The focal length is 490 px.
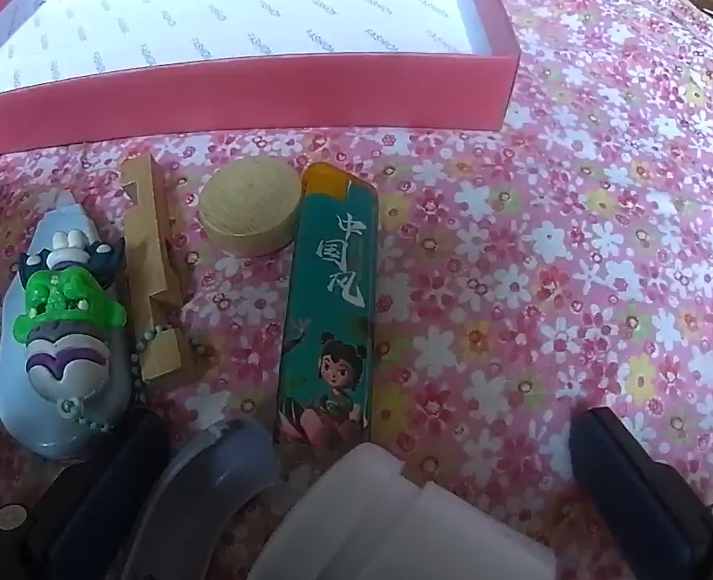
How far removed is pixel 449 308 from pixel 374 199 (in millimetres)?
37

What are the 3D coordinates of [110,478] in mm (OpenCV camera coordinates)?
(-45, 34, 76)

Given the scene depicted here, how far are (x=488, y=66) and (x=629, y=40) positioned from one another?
115mm

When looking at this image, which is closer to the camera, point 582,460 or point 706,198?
point 582,460

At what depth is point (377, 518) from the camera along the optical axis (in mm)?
68

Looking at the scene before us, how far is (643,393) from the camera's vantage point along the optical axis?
0.364ft

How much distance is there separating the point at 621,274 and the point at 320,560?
11.6 centimetres

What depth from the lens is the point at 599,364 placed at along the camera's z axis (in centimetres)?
11.6

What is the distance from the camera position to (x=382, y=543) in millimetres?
66

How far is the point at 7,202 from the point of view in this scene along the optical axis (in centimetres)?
14.9

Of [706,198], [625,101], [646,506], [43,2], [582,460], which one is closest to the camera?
[646,506]

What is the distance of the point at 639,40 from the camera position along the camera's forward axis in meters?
0.185

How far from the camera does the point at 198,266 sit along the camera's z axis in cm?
13.4

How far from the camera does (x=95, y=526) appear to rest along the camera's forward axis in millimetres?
68

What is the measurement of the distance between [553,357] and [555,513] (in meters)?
0.040

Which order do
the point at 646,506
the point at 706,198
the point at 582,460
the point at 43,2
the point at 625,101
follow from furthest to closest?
1. the point at 43,2
2. the point at 625,101
3. the point at 706,198
4. the point at 582,460
5. the point at 646,506

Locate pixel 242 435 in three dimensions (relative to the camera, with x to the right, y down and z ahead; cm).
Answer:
(-2.4, 3.0, 9.6)

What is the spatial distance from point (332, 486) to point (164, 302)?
74 millimetres

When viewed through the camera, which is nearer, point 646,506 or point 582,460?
point 646,506

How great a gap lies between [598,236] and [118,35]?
0.786 feet

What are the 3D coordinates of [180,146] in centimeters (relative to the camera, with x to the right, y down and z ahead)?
(-6.2, -5.0, 15.8)

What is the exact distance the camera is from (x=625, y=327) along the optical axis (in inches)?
4.75
